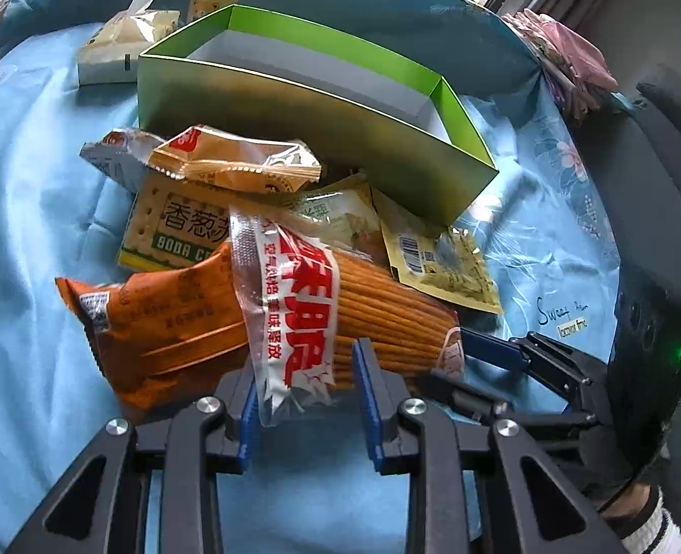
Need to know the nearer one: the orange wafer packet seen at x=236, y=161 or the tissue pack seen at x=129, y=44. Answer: orange wafer packet
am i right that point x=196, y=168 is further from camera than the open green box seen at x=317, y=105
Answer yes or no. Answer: No.
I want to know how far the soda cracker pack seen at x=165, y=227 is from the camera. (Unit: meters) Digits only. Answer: 0.134
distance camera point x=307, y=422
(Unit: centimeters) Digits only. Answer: 14.0
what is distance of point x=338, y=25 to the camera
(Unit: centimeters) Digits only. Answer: 39.6
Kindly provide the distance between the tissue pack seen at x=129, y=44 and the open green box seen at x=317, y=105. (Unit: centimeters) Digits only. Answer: 20.9
